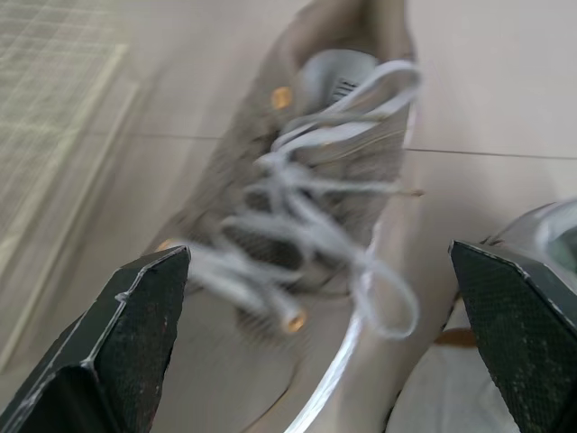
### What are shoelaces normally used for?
They are used to tighten a shoe and keep it on the foot.

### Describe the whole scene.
A blurry grey-brown shoe with loose white laces sits on a pale tiled floor between two dark gripper fingers. Part of a whitish shoe-like item is at the right edge. A pale object with a grid-like pattern is on the left.

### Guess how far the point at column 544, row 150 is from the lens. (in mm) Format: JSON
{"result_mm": 221}

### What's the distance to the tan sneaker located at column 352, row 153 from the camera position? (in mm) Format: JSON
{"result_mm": 141}

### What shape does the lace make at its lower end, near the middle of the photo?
A rounded loop

